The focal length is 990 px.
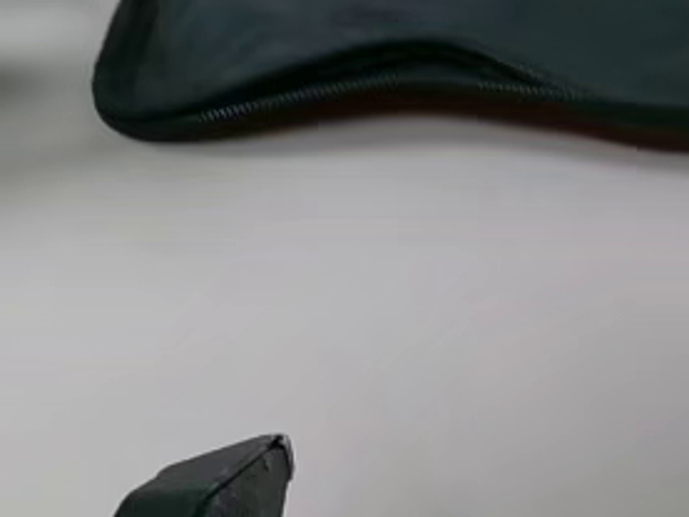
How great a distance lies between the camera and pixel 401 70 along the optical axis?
0.240 m

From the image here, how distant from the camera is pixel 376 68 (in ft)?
0.800

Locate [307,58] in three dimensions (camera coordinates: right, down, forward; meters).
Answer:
(-0.008, -0.048, 0.251)

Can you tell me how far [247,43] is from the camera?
0.267 m

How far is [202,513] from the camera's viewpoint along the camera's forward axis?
0.254ft

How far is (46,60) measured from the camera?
29.5cm

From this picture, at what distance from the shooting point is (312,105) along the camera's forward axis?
24.8 centimetres

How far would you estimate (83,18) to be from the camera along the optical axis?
1.013ft

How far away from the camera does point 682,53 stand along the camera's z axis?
0.228 metres

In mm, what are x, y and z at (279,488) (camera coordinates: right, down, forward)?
(-7, 24, 101)

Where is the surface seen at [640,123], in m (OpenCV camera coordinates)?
(0.065, -0.030, 0.215)

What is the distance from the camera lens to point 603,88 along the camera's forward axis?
0.730 ft
